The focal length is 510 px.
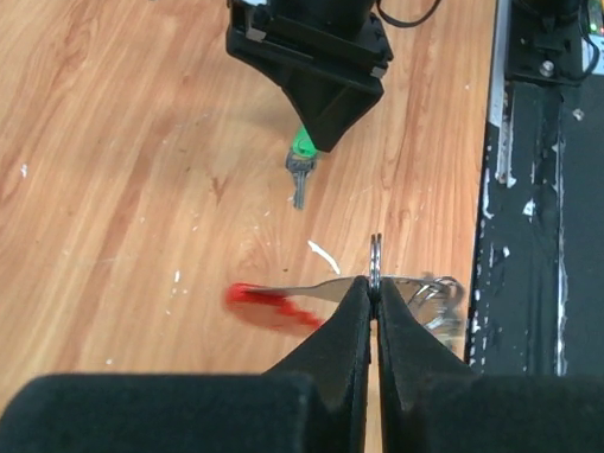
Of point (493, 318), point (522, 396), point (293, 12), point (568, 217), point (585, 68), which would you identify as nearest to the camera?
point (522, 396)

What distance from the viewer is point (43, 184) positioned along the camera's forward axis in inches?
16.62

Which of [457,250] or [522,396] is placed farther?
[457,250]

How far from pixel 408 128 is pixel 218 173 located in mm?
160

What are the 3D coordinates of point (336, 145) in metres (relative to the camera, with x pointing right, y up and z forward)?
(0.027, 0.061, 0.383)

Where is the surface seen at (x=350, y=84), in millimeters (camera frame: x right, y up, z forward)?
(31, 89, 320)

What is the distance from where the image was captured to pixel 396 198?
40.0cm

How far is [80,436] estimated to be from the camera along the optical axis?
35mm

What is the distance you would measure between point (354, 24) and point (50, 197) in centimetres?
26.7

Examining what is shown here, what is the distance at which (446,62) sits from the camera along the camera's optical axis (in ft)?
1.482

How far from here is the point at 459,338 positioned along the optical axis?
354mm

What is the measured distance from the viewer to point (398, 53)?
457 millimetres

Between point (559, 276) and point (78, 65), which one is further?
point (78, 65)

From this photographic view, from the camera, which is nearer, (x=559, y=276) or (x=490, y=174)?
(x=559, y=276)

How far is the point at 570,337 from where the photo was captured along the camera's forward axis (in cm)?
34.4

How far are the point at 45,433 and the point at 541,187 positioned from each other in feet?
1.382

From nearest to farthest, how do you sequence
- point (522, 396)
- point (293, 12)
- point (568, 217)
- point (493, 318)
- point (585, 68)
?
1. point (522, 396)
2. point (293, 12)
3. point (493, 318)
4. point (568, 217)
5. point (585, 68)

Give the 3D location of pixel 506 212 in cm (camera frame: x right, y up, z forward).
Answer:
(16.3, 1.1, 39.0)

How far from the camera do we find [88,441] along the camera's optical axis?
34 mm

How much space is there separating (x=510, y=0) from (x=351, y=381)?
0.510 metres

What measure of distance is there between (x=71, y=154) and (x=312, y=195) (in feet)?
0.635

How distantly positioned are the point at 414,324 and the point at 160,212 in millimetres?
331

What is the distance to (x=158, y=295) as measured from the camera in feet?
1.249
